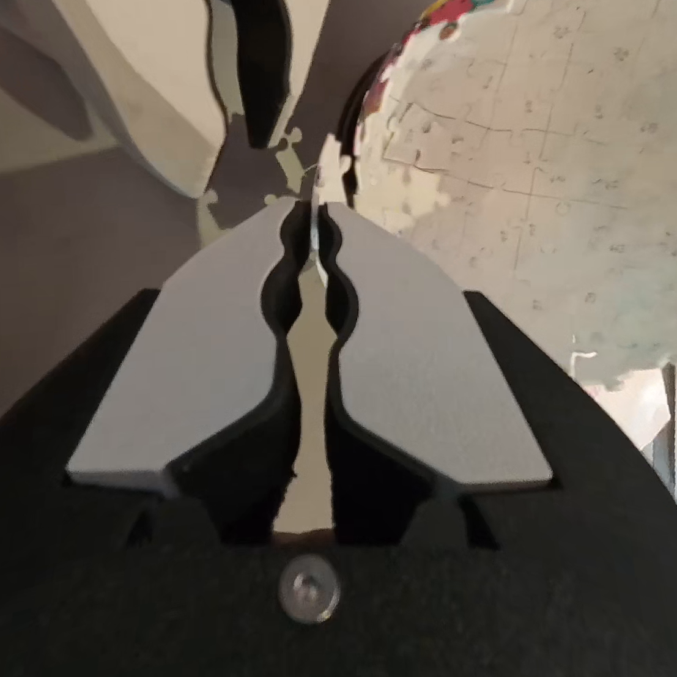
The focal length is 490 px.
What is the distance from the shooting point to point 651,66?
0.511ft

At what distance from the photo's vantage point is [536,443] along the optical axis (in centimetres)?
7.3

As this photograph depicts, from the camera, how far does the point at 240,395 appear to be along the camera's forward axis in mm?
75

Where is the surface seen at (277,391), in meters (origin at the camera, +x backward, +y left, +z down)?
(-0.076, 0.009, 0.007)

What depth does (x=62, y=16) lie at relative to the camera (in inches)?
2.46

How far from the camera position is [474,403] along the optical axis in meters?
0.077

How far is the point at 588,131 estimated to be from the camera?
19.3 centimetres

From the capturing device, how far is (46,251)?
16.1 centimetres

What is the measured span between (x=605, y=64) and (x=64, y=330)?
0.216 metres

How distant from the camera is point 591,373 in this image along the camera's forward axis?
6.73 inches

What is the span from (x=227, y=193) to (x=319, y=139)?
0.043m

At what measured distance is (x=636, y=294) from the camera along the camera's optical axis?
0.178 meters

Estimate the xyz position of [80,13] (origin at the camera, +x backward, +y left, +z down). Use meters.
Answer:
(-0.063, 0.038, -0.048)

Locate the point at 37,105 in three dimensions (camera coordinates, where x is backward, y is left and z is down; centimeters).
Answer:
(-14.0, 9.6, -7.4)

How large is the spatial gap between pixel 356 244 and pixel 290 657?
74 millimetres

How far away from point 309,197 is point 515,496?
152mm
